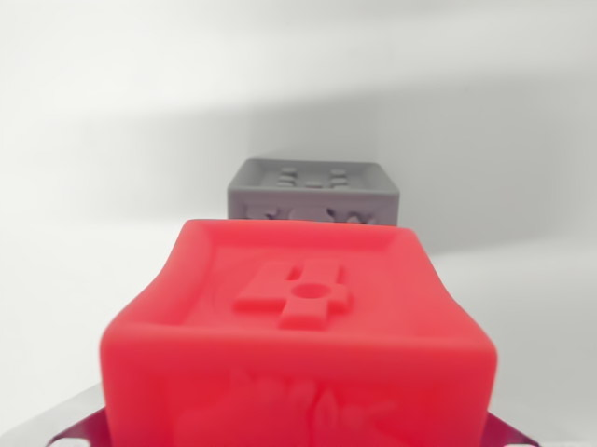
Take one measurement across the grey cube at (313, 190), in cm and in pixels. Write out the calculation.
Actual span ~ 5.4 cm
Edges: (229, 187), (398, 194)
Apparent span = sqrt((398 - 229)**2 + (194 - 187)**2) = 169 px
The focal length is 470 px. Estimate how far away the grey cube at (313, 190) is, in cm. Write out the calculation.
Depth = focal length * actual span / apparent span = 470 * 5.4 / 169 = 15.0 cm
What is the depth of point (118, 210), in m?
0.204
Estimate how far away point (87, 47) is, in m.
0.184
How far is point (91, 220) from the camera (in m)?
0.205
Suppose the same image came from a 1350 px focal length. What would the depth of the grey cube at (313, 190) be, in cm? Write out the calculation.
Depth = focal length * actual span / apparent span = 1350 * 5.4 / 169 = 43.1 cm
